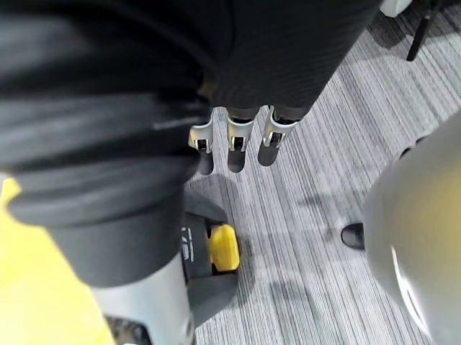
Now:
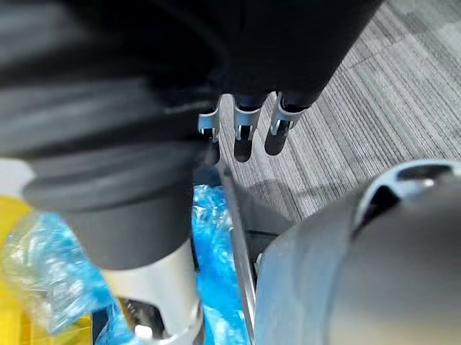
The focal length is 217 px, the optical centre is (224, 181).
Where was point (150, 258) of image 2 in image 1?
on the gripper
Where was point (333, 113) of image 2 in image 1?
hidden
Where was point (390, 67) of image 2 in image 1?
hidden
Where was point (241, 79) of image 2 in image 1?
on the gripper
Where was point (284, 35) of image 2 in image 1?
on the gripper
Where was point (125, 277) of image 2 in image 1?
on the gripper
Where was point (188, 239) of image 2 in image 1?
on the gripper
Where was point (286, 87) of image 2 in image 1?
on the gripper
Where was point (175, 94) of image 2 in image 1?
on the gripper
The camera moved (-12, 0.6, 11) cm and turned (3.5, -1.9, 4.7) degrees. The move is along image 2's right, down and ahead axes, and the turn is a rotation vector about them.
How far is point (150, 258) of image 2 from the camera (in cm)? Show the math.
Match in image 1: it moves with the camera, so can't triangulate
Depth ≈ 6.1 cm
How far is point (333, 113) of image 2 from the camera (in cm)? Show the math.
Match in image 1: hidden, so can't triangulate
Depth ≈ 54.6 cm
